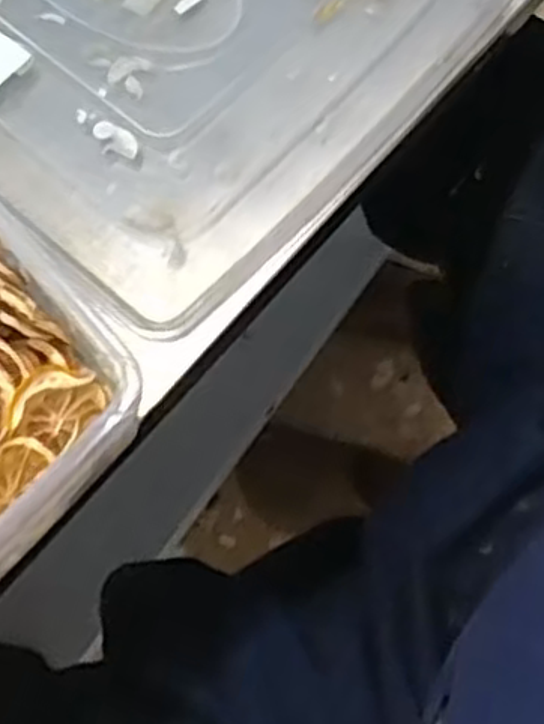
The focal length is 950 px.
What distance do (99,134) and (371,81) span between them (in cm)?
13.7

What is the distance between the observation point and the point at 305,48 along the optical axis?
45.9 cm

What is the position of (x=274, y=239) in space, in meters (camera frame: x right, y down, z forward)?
(0.001, -0.058, 0.437)

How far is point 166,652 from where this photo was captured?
1.810 feet

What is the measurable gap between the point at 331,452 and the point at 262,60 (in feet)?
2.274

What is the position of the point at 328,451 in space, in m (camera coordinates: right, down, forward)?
(0.062, 0.091, 1.103)

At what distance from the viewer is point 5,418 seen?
1.265 ft

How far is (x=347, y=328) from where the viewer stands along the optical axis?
3.825 feet

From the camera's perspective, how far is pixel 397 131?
450mm

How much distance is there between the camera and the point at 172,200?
438mm

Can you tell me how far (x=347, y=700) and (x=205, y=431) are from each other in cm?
52.4

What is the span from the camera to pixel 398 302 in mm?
1143

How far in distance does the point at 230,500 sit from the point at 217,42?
73.1cm

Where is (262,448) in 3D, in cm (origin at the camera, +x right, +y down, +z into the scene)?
(-1.1, 8.8, 110.3)

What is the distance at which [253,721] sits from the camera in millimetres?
499

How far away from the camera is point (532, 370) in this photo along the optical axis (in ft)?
1.853
